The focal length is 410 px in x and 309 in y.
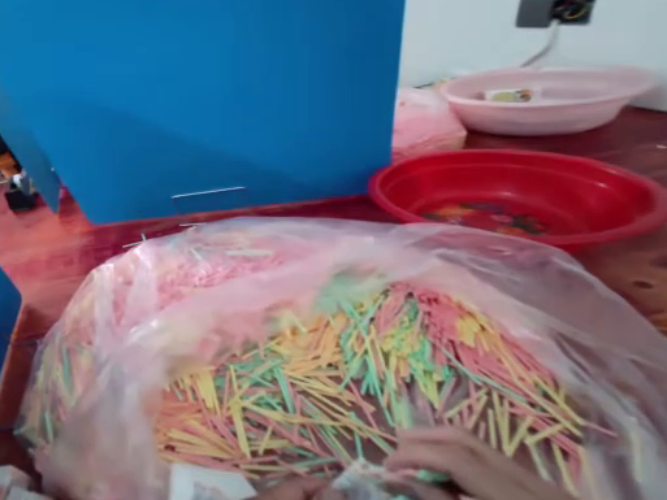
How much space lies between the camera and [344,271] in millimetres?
602

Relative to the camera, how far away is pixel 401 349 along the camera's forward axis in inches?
23.41

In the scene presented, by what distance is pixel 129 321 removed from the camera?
46.7 cm

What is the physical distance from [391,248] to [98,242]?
1.799ft

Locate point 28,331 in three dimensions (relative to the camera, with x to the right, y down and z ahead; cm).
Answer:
(-45.1, 19.7, 57.2)

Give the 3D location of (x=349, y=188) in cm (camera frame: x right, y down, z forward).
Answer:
(3.3, -14.6, 83.3)

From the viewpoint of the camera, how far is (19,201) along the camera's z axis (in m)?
0.848

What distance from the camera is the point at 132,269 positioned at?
56.5 cm

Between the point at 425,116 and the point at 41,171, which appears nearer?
the point at 41,171

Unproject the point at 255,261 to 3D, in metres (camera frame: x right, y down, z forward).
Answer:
(-0.098, 0.027, 0.603)

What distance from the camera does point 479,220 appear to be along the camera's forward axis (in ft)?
2.859

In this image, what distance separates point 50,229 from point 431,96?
100.1cm

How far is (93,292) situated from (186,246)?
0.566 feet

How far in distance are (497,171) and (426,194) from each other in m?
0.113

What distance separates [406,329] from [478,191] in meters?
0.396

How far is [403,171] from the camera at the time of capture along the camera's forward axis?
0.809 metres

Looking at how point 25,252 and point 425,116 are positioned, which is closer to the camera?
point 25,252

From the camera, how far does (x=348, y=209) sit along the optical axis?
36.53 inches

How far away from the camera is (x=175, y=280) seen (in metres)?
0.544

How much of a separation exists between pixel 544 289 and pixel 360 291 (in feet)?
0.561
